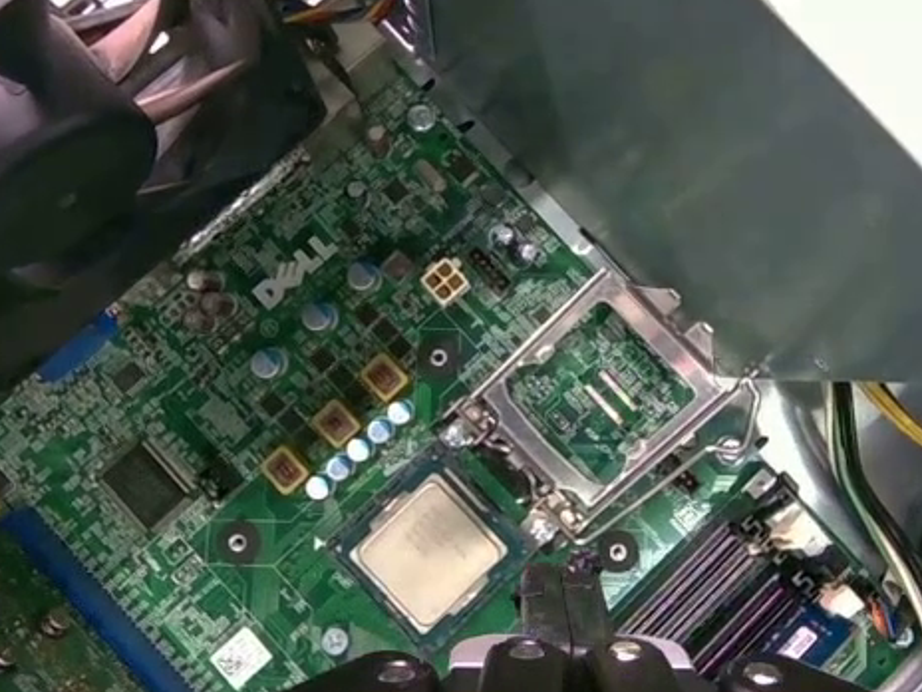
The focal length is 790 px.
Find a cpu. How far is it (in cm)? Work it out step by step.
Position in the image: (432, 549)
Endpoints: (389, 504), (473, 597)
Span in pixels = √((473 − 389)² + (597 − 504)²) = 125 px
Actual span ≈ 3.5 cm
Depth = focal length × actual span ÷ span in pixels = 790 × 3.5 ÷ 125 = 22.1 cm
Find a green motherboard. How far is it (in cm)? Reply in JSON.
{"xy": [175, 396], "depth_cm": 22.0}
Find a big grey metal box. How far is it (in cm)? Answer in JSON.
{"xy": [833, 58], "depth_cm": 9.3}
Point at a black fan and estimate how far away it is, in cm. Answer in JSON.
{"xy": [38, 96], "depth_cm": 11.4}
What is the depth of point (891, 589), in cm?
22.5
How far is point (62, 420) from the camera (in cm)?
21.7
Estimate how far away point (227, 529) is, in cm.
21.7
